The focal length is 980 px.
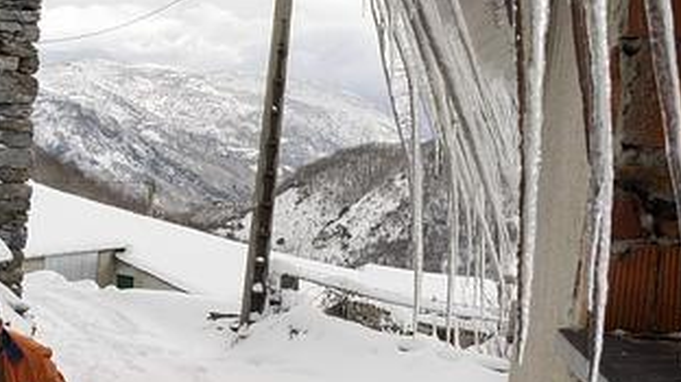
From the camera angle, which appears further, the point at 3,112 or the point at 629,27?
the point at 3,112

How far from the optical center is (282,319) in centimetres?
1084

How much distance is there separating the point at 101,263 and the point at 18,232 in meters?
12.2

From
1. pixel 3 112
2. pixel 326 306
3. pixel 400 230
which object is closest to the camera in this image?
pixel 3 112

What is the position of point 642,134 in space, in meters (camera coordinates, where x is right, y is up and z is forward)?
(0.56, 0.11, 1.89)

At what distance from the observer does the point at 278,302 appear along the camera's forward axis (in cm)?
1255

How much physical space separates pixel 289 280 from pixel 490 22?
12.7 metres

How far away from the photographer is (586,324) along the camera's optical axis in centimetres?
196

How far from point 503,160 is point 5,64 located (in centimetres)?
685

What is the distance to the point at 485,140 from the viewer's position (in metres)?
1.85

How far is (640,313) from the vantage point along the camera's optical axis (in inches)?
77.9

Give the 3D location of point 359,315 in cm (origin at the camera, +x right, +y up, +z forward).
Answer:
(27, -193, 1529)

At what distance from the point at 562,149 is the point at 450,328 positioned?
53 cm

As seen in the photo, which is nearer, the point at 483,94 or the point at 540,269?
the point at 483,94

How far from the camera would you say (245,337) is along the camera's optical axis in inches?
425

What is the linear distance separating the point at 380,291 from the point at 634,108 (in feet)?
41.1

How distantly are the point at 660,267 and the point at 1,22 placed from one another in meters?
7.01

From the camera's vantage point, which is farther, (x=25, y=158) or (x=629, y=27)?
(x=25, y=158)

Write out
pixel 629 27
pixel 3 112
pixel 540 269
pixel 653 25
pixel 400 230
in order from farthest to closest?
pixel 400 230 > pixel 3 112 > pixel 540 269 > pixel 629 27 > pixel 653 25

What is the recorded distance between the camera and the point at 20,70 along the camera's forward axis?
26.7 ft

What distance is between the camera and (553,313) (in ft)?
7.22

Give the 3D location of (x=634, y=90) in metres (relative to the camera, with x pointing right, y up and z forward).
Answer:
(0.54, 0.19, 1.89)

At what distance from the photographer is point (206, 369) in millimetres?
8829
